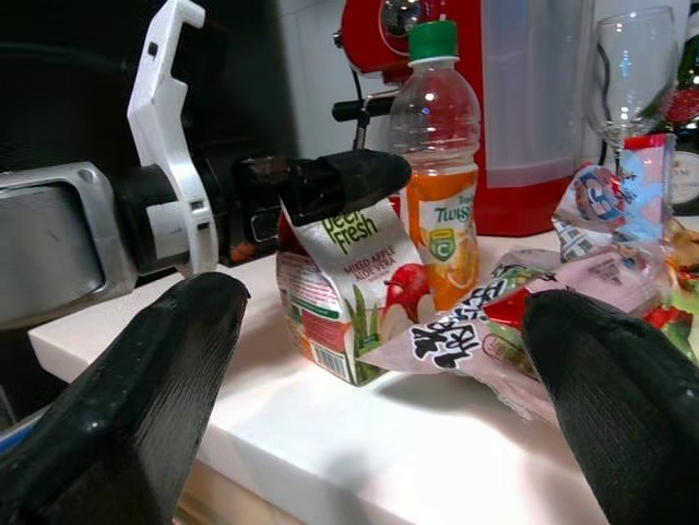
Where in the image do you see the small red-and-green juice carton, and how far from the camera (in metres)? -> column 332, row 290, 0.225 m
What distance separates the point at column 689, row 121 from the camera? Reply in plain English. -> The camera sees the point at column 689, row 121 at a depth of 0.408 m.
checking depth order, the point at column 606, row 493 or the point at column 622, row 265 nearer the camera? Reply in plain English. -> Of the point at column 606, row 493 and the point at column 622, row 265, the shallower in depth is the point at column 606, row 493.
